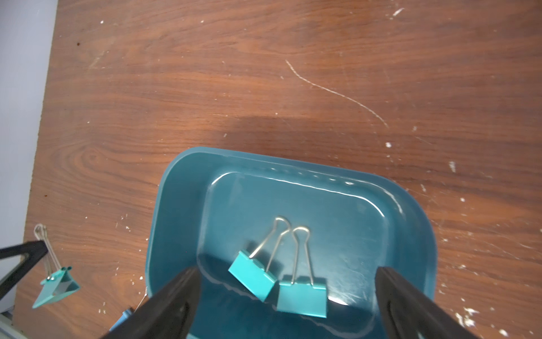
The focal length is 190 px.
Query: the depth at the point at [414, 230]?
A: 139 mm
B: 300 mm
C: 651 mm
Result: A: 139 mm
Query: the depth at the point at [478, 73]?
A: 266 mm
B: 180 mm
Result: B: 180 mm
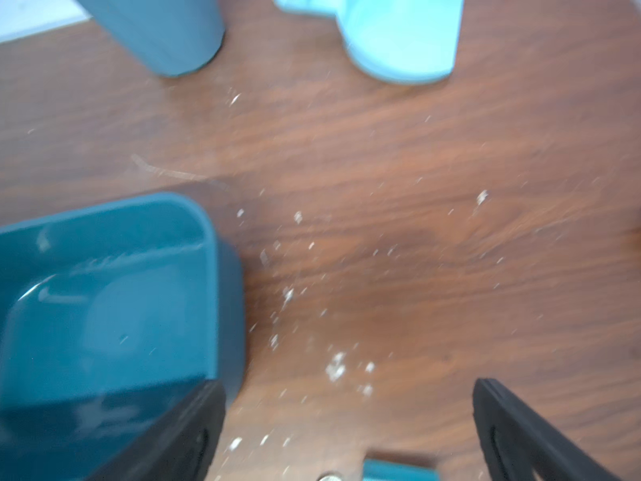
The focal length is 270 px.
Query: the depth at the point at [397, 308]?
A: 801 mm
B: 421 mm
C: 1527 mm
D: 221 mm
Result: D: 221 mm
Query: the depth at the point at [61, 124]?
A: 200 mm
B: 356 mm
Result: B: 356 mm
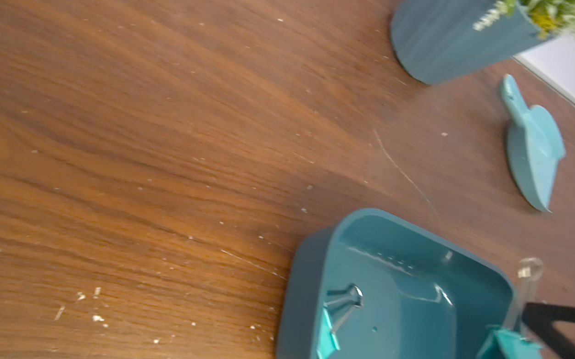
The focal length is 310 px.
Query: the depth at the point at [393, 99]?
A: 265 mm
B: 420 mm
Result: B: 420 mm
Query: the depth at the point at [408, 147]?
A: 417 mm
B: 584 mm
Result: A: 417 mm
